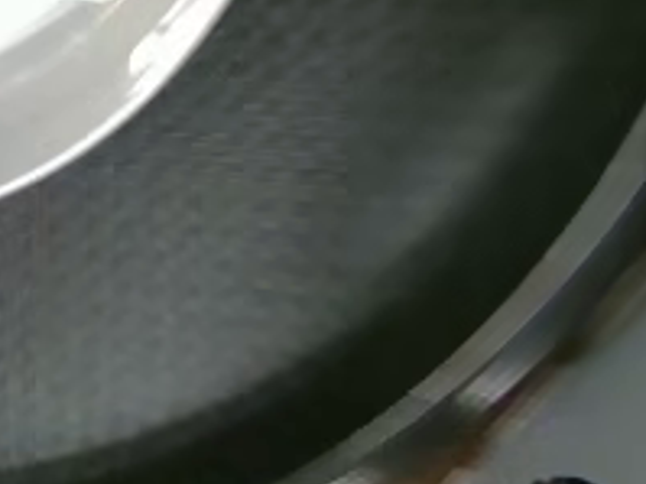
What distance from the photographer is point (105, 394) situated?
0.728 feet

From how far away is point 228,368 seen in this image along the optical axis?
218mm

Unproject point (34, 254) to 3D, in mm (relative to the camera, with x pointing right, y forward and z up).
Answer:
(-57, 206, -3)

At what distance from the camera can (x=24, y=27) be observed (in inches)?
7.21

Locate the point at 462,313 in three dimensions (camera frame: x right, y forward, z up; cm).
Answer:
(2.3, 20.4, -1.2)

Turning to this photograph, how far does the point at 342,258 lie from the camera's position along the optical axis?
205 mm

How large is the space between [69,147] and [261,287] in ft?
0.150

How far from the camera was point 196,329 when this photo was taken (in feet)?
0.702

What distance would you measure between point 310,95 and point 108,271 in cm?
5.4

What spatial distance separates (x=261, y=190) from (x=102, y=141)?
0.031 metres

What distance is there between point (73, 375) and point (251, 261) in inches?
1.86

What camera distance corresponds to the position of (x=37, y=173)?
19.7 centimetres

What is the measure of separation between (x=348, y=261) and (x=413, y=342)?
0.019m

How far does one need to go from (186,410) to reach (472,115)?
0.083 meters

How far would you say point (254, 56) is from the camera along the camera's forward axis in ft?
0.611

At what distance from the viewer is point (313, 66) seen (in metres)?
0.187

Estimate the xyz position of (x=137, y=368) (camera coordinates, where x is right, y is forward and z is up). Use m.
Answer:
(-0.038, 0.219, -0.026)

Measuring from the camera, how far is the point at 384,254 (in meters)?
0.204
